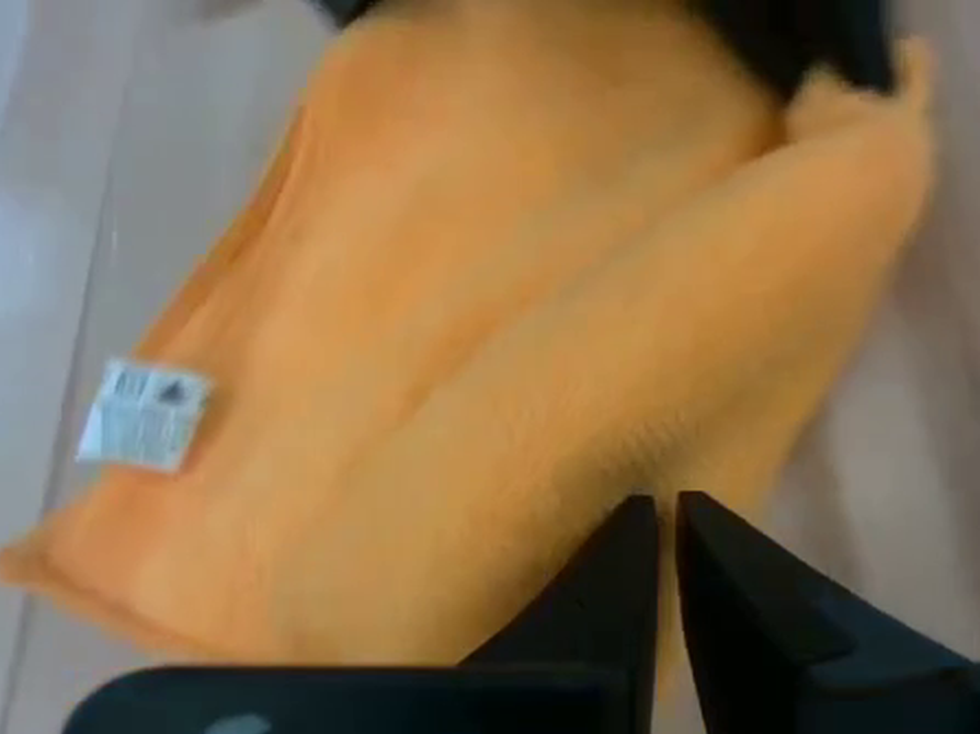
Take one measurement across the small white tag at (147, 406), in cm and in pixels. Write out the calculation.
Actual size ~ 1.9 cm
Opposite edges: (131, 462), (158, 368)
Size in the image = sqrt((158 - 131)**2 + (462 - 368)**2) = 98 px
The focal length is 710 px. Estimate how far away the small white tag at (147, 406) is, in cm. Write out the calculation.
Distance from the camera = focal length * actual size / size in the image = 710 * 1.9 / 98 = 13.8 cm
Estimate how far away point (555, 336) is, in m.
0.114
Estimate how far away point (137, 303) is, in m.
0.186
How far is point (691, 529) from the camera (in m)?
0.091
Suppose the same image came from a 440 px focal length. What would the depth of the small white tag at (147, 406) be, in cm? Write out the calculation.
Distance from the camera = focal length * actual size / size in the image = 440 * 1.9 / 98 = 8.5 cm
